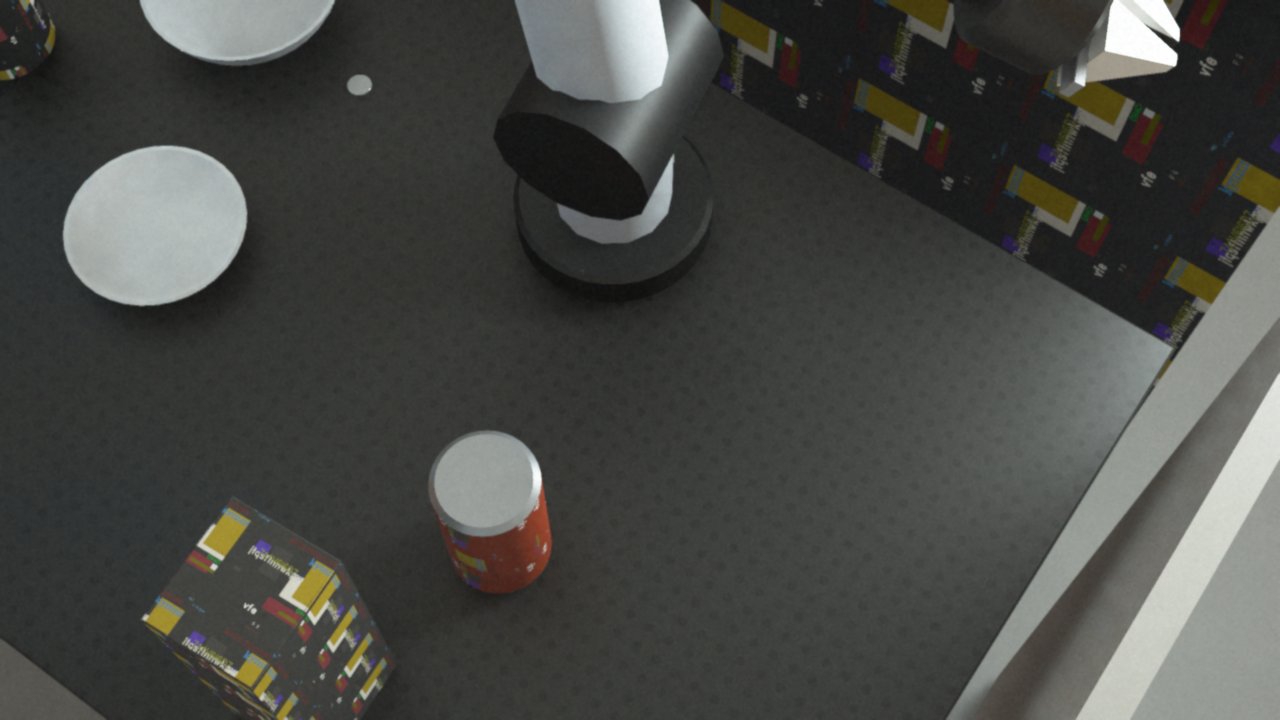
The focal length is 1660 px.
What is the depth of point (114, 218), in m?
1.18
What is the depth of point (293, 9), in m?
1.25
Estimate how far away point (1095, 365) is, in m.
1.13
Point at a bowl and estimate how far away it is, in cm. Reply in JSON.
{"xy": [155, 225], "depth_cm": 117.6}
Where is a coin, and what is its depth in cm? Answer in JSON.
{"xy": [359, 85], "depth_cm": 122.6}
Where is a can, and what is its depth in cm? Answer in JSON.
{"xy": [491, 510], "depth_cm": 96.1}
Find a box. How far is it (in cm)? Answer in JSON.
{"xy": [271, 623], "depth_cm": 84.1}
